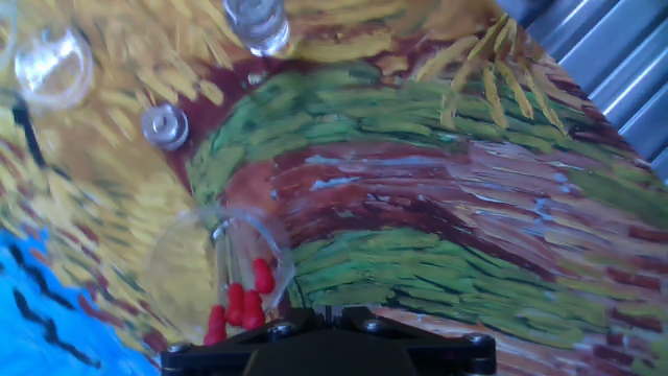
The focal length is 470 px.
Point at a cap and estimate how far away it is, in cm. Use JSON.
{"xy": [165, 124], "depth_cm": 40.1}
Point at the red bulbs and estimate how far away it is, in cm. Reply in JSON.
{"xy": [253, 312], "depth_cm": 29.4}
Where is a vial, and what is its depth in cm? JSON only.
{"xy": [257, 24], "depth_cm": 34.0}
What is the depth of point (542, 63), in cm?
40.4
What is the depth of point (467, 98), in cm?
40.4
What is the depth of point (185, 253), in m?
0.403
